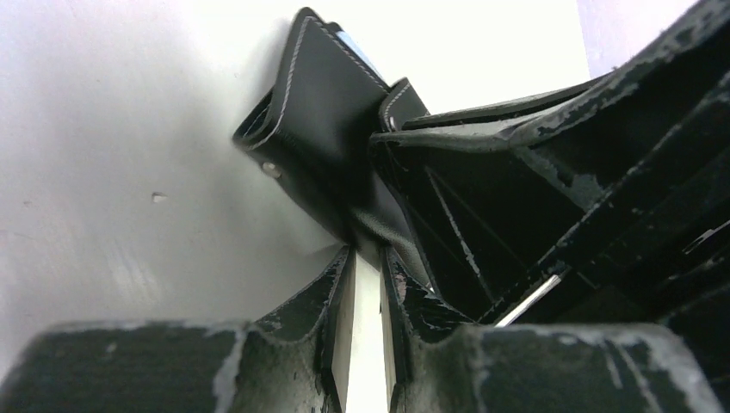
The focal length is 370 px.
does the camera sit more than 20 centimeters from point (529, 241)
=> No
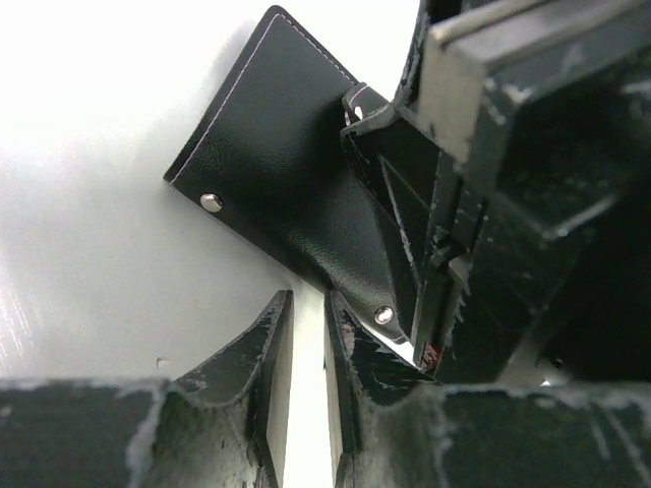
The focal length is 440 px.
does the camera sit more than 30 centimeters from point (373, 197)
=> No
